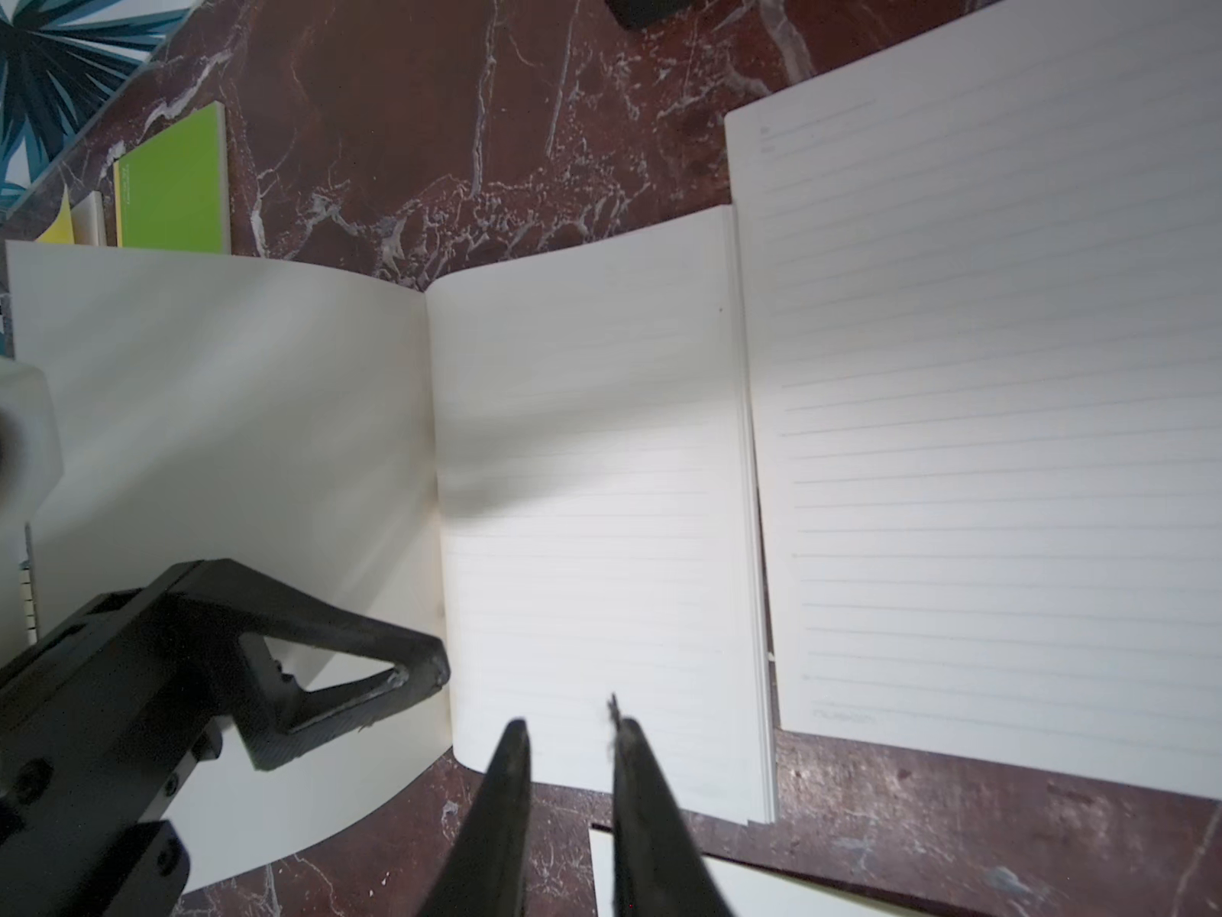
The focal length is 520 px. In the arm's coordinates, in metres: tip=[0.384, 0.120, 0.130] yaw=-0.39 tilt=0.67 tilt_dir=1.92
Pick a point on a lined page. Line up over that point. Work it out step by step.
Lined page: at (1026, 205)
Going straight down, the gripper lands at: (714, 597)
Offset right in the image ~ 0.092 m
Offset up in the image ~ 0.119 m
Image right, in the arm's axes = (cos(yaw), sin(yaw)) = (cos(-0.39), sin(-0.39)) = (0.925, -0.380)
Image up, in the arm's axes = (-sin(yaw), cos(yaw)) = (0.380, 0.925)
Move = offset right * image right + offset up * image up = 0.092 * (0.925, -0.380) + 0.119 * (0.380, 0.925) = (0.130, 0.075) m
Goal = tip + move = (0.384, 0.120) + (0.130, 0.075) = (0.514, 0.195) m
Length of the move = sqrt(0.130**2 + 0.075**2) = 0.150 m
Lined up before moving (within 0.02 m)? 0.150 >= 0.02, so no
